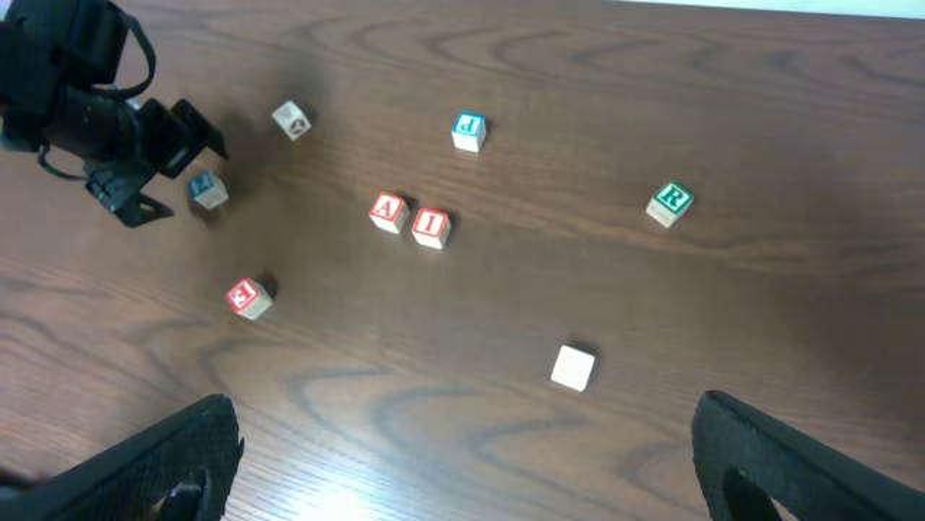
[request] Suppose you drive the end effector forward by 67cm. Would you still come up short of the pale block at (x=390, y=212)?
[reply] no
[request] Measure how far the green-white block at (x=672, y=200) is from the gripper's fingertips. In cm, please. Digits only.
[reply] 44.0
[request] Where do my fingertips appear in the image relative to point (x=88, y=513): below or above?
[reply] above
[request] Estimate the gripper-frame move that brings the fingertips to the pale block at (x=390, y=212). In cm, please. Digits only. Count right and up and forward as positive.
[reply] -7.6, -9.5, 41.1
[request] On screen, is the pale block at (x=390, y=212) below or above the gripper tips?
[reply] above
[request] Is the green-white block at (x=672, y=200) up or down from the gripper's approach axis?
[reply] down
